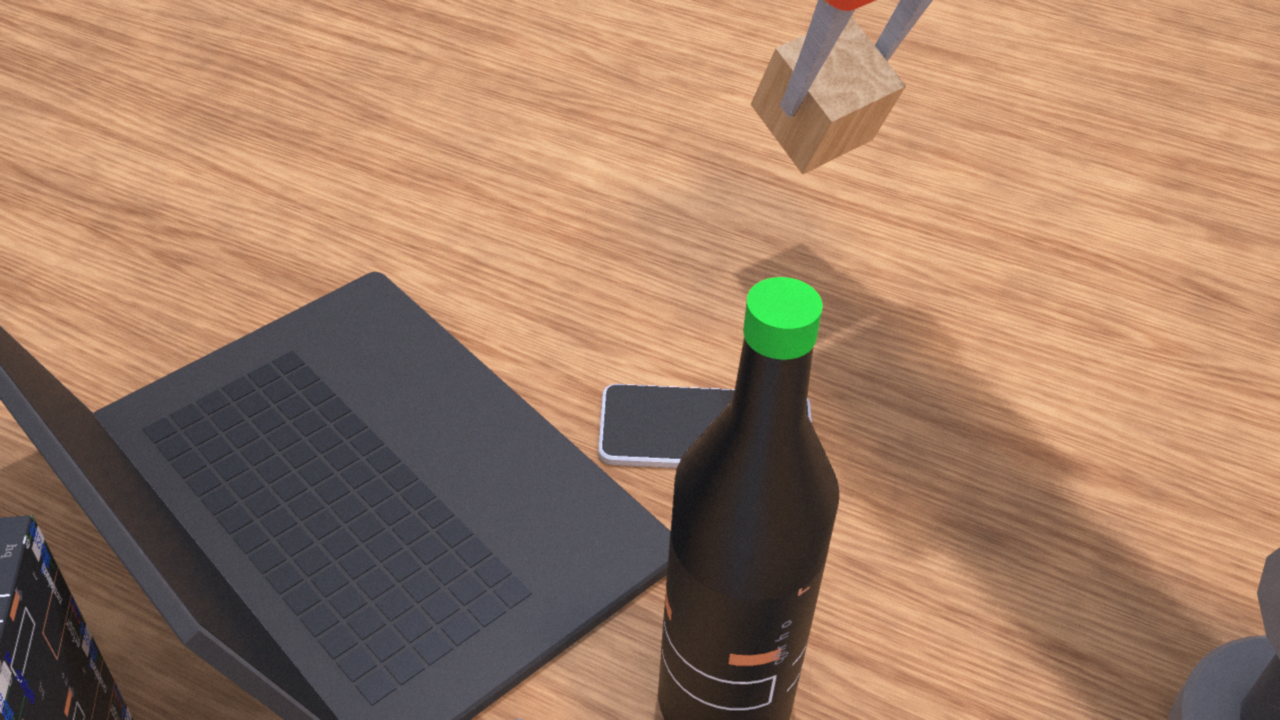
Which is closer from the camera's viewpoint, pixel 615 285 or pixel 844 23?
pixel 844 23

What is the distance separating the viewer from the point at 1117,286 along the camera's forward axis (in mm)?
980

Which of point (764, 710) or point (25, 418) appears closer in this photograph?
point (25, 418)

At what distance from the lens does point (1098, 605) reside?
77.5 centimetres

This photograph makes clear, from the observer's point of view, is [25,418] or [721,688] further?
[721,688]

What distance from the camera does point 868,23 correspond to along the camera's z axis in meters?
1.24

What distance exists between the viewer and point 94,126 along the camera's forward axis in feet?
3.55

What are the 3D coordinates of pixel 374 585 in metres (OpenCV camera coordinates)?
(-0.155, 0.132, 0.754)

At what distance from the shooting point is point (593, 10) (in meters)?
1.24

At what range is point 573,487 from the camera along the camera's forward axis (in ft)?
2.66

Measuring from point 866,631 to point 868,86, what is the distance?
0.34 meters

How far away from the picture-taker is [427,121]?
110.3cm

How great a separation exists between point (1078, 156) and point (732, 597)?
66.6cm

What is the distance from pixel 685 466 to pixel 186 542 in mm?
304

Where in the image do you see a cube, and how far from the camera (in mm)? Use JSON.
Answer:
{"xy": [830, 100], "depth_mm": 820}

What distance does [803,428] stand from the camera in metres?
0.55

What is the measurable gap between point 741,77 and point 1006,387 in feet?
1.36

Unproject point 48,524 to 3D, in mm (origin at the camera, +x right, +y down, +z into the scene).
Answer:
(-364, 101, 793)
